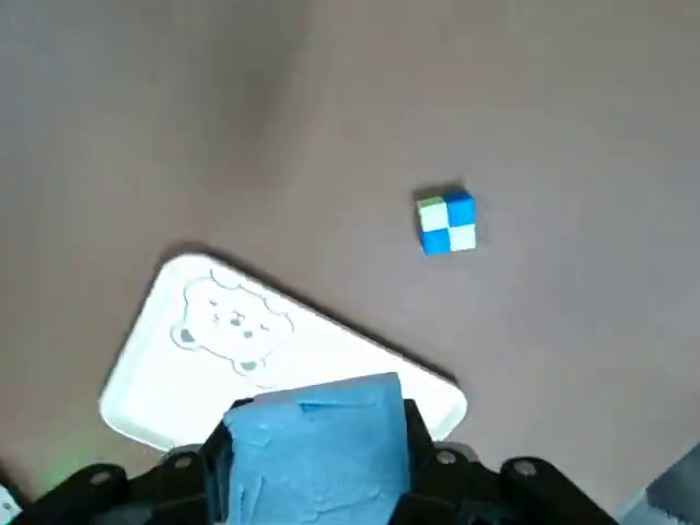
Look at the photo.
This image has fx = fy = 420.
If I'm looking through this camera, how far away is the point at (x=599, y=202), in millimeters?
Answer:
332
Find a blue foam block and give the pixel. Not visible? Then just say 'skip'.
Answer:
(x=318, y=439)
